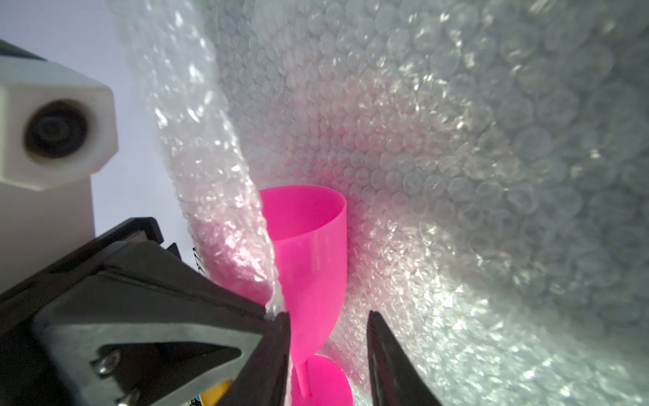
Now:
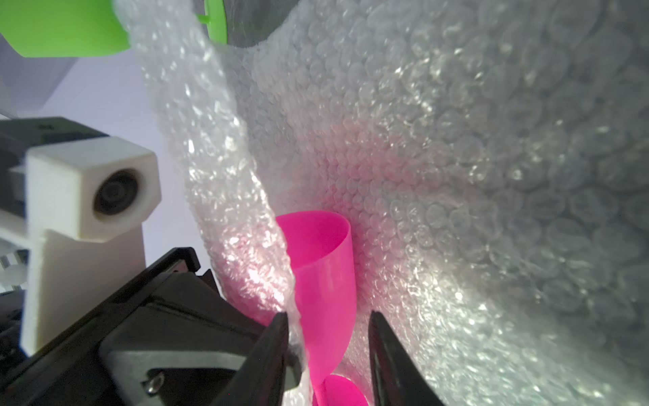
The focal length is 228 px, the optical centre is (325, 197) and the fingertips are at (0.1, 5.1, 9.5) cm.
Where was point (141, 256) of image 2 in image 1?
[89, 223]
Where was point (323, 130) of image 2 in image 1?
[333, 92]
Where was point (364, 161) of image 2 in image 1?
[378, 129]
